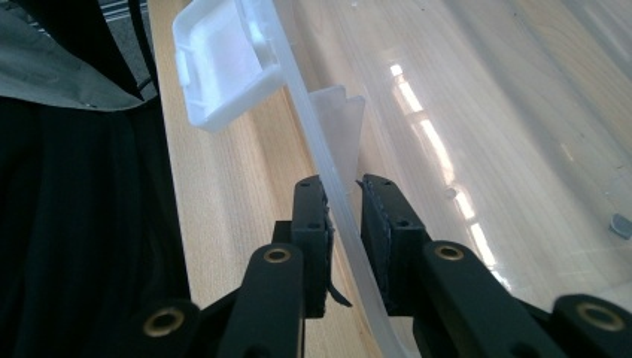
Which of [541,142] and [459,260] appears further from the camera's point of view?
[541,142]

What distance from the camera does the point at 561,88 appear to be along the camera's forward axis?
0.692 feet

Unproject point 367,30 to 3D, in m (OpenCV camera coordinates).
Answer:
(0.038, -0.110, 0.239)

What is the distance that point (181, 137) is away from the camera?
215mm

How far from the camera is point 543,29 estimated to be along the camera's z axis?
0.230m

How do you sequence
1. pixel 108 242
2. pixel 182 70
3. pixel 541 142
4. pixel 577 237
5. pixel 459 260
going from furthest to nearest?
pixel 108 242 → pixel 541 142 → pixel 577 237 → pixel 182 70 → pixel 459 260

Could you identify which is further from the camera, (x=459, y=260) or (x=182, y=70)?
(x=182, y=70)

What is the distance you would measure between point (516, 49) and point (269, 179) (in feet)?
0.634

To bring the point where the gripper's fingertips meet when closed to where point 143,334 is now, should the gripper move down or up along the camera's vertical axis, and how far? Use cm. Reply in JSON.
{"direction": "down", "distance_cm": 1.8}

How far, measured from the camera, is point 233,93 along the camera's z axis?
132 mm

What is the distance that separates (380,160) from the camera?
0.200 m

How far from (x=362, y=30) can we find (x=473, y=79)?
0.086 m

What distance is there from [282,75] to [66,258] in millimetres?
182

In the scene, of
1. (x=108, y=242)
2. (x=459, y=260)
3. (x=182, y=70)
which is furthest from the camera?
(x=108, y=242)

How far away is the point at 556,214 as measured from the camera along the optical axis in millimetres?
181

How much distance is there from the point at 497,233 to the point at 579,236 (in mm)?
44

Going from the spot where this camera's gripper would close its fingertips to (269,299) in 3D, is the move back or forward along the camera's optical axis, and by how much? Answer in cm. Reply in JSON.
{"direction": "back", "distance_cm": 5.6}

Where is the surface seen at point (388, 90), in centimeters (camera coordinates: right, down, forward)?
(4.9, -6.0, 21.9)

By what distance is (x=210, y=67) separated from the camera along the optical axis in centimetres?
15.1

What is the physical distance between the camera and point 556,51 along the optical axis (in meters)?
0.222

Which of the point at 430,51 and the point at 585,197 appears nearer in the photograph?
the point at 585,197

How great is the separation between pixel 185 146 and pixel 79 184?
82 millimetres

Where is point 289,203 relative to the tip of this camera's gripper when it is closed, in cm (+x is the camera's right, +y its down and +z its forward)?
(-2.4, 0.8, 8.2)

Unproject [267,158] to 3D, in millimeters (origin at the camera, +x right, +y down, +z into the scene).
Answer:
(-30, -13, 206)

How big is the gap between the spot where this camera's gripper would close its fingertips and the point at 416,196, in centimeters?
9.3

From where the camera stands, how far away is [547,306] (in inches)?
6.48

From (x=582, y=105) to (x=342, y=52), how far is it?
160mm
